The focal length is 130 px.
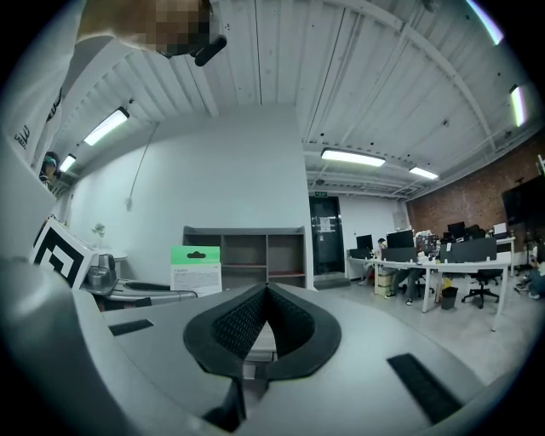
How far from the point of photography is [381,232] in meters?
3.30

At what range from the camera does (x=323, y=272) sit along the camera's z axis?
10.635 ft

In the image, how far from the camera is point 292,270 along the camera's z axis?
2.910 ft

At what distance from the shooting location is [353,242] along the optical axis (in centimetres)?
328.0

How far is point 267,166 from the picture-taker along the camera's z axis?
41.38 inches

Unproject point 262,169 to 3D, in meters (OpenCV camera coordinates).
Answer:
(-0.073, -0.405, 1.041)

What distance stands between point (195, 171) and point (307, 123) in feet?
5.26

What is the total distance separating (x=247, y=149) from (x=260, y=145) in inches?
4.98

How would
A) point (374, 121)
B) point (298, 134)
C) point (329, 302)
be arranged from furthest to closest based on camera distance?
point (374, 121)
point (298, 134)
point (329, 302)

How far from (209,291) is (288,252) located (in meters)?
0.80

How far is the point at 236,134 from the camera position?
111.7cm

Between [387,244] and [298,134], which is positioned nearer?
[298,134]

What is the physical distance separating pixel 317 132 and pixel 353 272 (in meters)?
3.50

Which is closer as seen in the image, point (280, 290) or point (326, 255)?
point (280, 290)

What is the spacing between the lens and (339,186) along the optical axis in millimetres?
3391

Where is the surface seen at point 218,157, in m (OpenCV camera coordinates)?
(-0.479, -0.543, 1.053)

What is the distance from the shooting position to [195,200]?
37.92 inches
